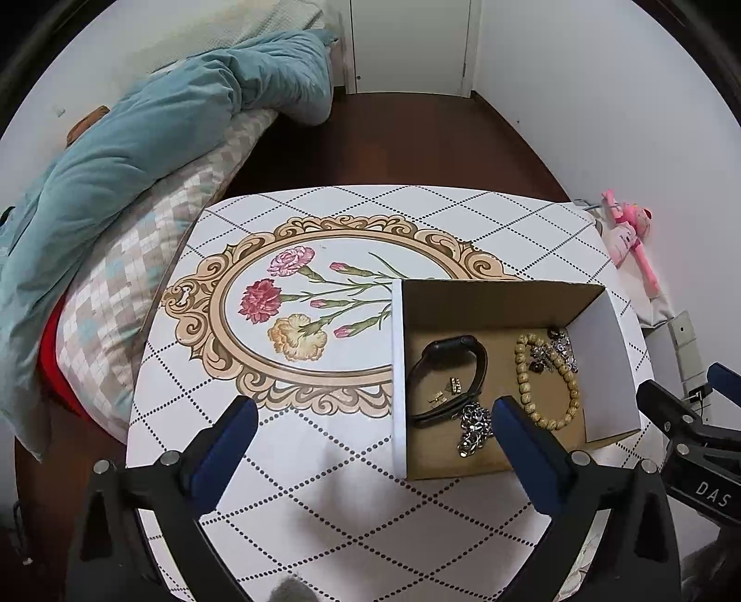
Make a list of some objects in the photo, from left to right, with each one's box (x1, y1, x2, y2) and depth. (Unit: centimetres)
open cardboard box: [392, 280, 641, 480]; 20.4 cm
black wristband: [406, 335, 488, 428]; 19.2 cm
silver charm jewelry: [457, 401, 493, 458]; 19.1 cm
beige bead bracelet: [515, 333, 580, 430]; 21.5 cm
silver charm jewelry: [529, 328, 578, 373]; 21.7 cm

